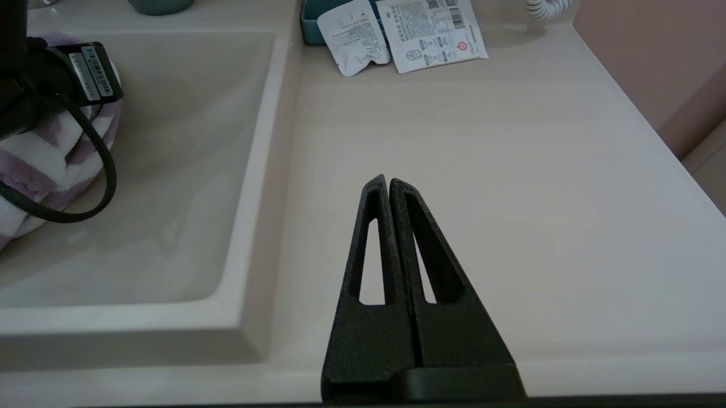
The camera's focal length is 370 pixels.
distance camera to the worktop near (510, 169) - 32.5 centimeters
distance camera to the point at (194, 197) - 35.7 centimeters
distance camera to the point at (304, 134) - 35.8 centimeters
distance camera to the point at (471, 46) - 42.4 centimeters
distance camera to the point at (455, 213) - 29.7 centimeters
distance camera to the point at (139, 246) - 33.3 centimeters
